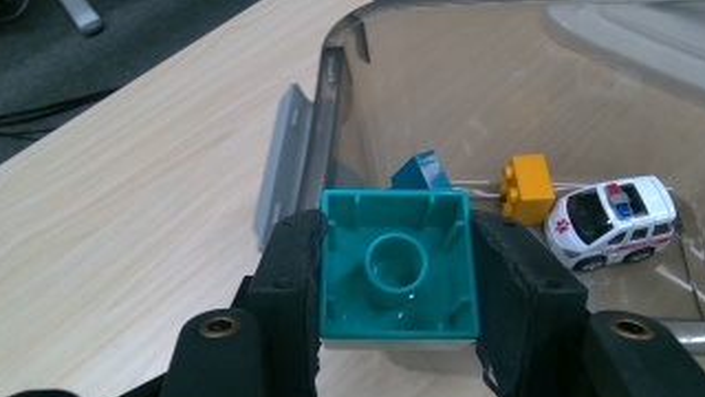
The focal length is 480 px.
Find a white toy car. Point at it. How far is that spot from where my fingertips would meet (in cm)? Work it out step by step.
Where the fingertips would meet: pixel (395, 259), depth ≈ 11.4 cm
White toy car: pixel (613, 221), depth ≈ 25.3 cm
Ahead = object depth − fingertip depth = 25.3 − 11.4 = 13.9 cm
Right of the fingertips ≈ 12.8 cm
Down from the fingertips ≈ -1.1 cm
Distance = √(ahead² + right² + down²) = √(13.9² + 12.8² + (-1.1)²) = 18.9 cm
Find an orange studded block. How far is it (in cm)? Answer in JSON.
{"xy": [530, 191], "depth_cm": 27.6}
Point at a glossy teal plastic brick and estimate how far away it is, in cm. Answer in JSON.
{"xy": [395, 267], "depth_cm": 11.1}
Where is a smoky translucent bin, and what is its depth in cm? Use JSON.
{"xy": [661, 95], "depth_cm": 34.6}
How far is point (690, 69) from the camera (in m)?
0.34
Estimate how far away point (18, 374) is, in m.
0.29
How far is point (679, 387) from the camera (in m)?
0.06
